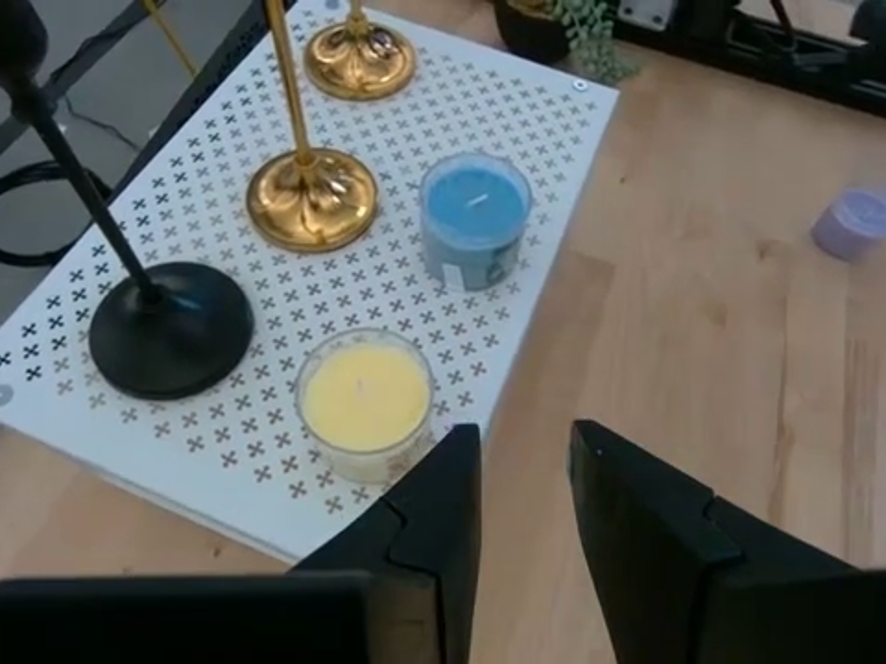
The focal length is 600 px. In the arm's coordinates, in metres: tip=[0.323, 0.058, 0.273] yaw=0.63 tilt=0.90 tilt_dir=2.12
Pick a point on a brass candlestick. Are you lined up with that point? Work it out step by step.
Brass candlestick: at (359, 56)
Where the gripper would land if it went straight down: (433, 617)
Offset right in the image ≈ -0.061 m
Offset up in the image ≈ 0.280 m
Image right, in the arm's axes = (cos(yaw), sin(yaw)) = (cos(0.63), sin(0.63)) = (0.808, 0.589)
Image up, in the arm's axes = (-sin(yaw), cos(yaw)) = (-0.589, 0.808)
Move = offset right × image right + offset up × image up = -0.061 × (0.808, 0.589) + 0.280 × (-0.589, 0.808) = (-0.214, 0.190) m
New position = tip + move = (0.323, 0.058) + (-0.214, 0.190) = (0.109, 0.248) m
Distance to move = √((-0.214)² + 0.190²) = 0.286 m
Lined up (within 0.02 m)? 0.286 ≥ 0.02, so no
